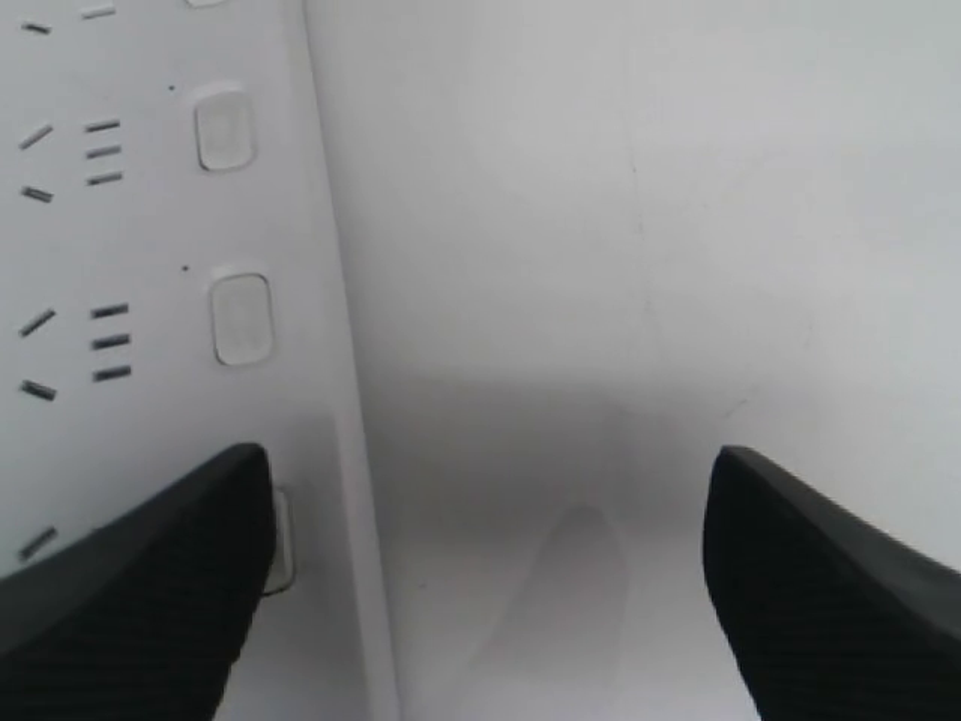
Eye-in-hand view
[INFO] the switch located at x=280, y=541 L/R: left
